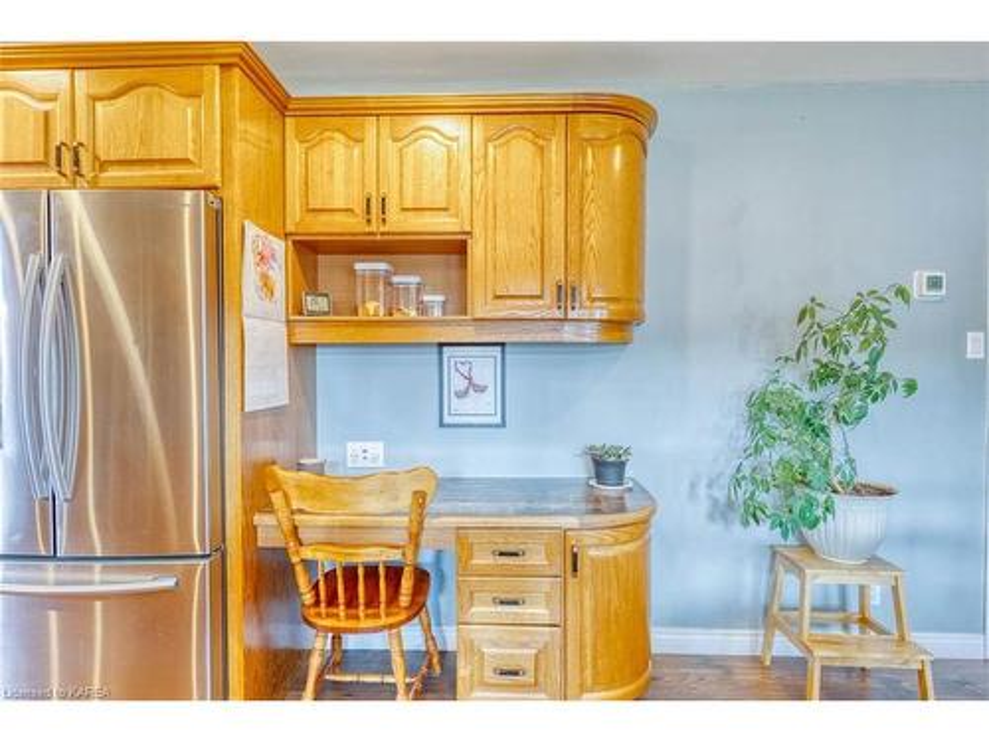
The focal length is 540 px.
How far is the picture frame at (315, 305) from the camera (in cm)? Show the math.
Endpoints: (302, 303), (331, 303)
Actual size ≈ 11.6 cm
Size in the image = 331 − 302 = 29 px
Distance = focal length × actual size ÷ size in the image = 540 × 11.6 ÷ 29 = 216.0 cm
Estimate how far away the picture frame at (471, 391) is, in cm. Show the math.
Endpoints: (471, 344), (471, 427)
Actual size ≈ 35.6 cm
Size in the image = 427 − 344 = 83 px
Distance = focal length × actual size ÷ size in the image = 540 × 35.6 ÷ 83 = 231.6 cm
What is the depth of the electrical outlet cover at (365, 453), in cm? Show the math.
Endpoints: (345, 454), (385, 454)
Actual size ≈ 17.3 cm
Size in the image = 385 − 345 = 40 px
Distance = focal length × actual size ÷ size in the image = 540 × 17.3 ÷ 40 = 233.6 cm
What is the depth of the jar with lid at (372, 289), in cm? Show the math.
Endpoints: (372, 261), (372, 317)
Actual size ≈ 22.8 cm
Size in the image = 317 − 261 = 56 px
Distance = focal length × actual size ÷ size in the image = 540 × 22.8 ÷ 56 = 219.9 cm
